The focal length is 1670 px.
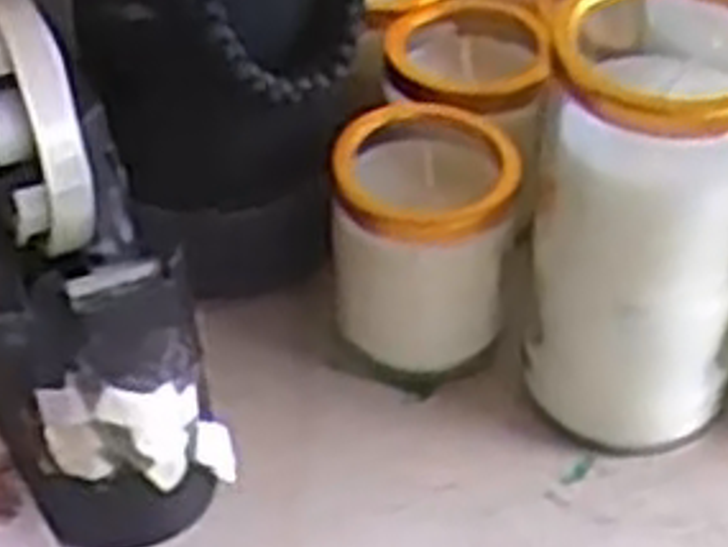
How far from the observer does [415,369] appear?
58.5 cm

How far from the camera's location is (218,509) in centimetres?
53.2

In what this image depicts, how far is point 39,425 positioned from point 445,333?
150mm

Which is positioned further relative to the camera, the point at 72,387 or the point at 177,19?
the point at 177,19

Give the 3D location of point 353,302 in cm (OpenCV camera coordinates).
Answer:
(-0.4, 1.0, 57.2)

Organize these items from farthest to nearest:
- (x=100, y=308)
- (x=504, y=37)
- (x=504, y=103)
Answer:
(x=504, y=37), (x=504, y=103), (x=100, y=308)

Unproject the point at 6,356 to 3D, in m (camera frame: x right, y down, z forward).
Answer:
(-0.118, 0.028, 0.543)

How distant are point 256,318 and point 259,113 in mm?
95

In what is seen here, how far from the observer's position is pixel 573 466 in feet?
1.840

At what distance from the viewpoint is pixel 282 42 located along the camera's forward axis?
57.4 cm

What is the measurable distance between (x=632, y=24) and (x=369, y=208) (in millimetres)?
107

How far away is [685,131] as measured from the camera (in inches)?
18.75

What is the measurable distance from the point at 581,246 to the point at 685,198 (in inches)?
1.54

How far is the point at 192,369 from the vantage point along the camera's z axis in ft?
1.641

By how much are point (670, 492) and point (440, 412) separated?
8.1 cm

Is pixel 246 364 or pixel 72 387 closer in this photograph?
pixel 72 387

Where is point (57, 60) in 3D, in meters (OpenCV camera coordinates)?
(-0.098, -0.069, 0.529)

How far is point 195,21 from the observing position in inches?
20.73

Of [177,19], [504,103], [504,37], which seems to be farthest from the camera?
[504,37]

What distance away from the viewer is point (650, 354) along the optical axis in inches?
20.92

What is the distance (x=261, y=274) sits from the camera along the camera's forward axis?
0.614 meters

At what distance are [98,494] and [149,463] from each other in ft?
0.067
